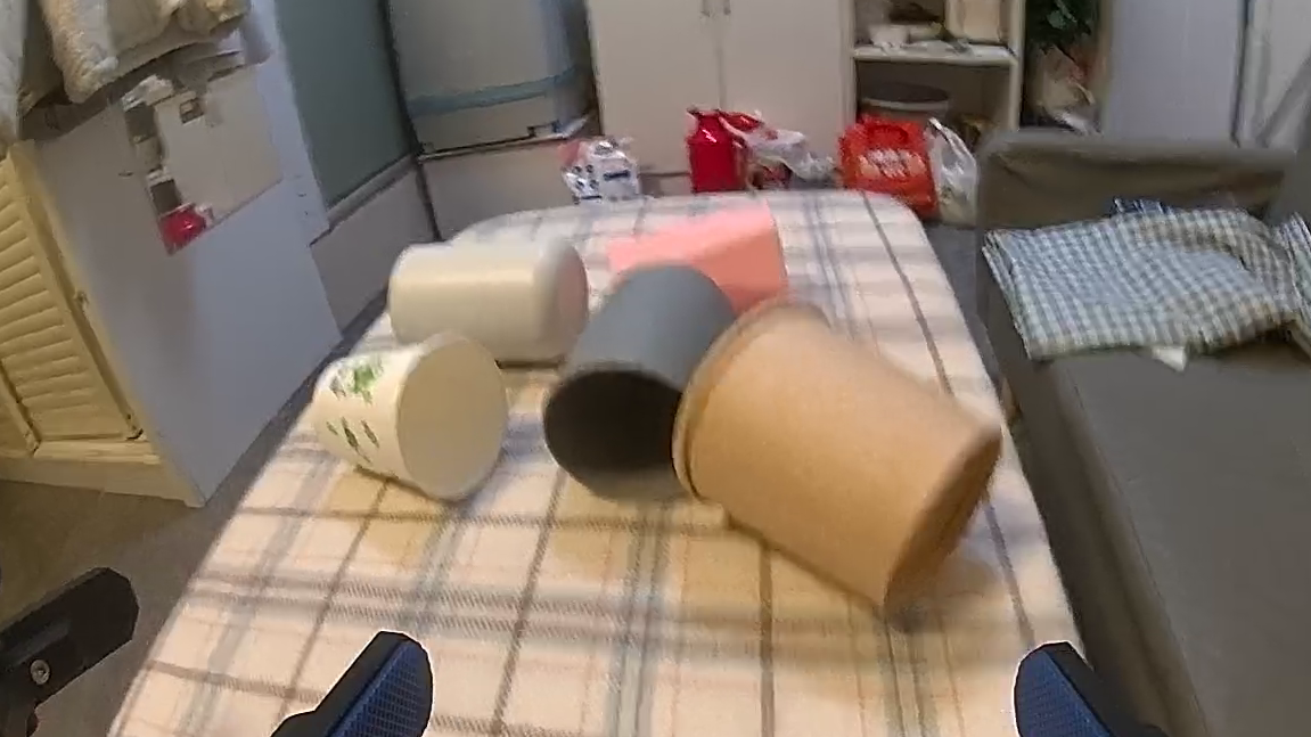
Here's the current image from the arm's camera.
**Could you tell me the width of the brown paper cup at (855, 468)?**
Measured across, the brown paper cup at (855, 468) comes to 7.4 cm.

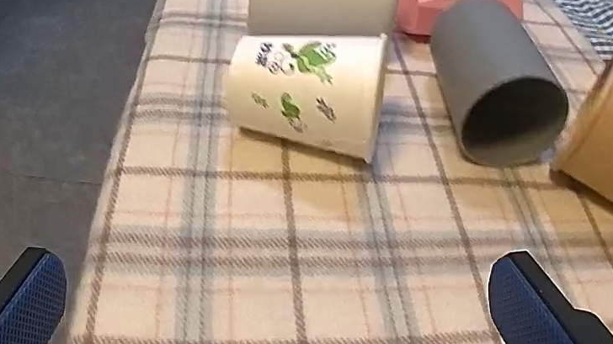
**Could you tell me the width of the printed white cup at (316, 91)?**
Measured across, the printed white cup at (316, 91) comes to 5.8 cm.

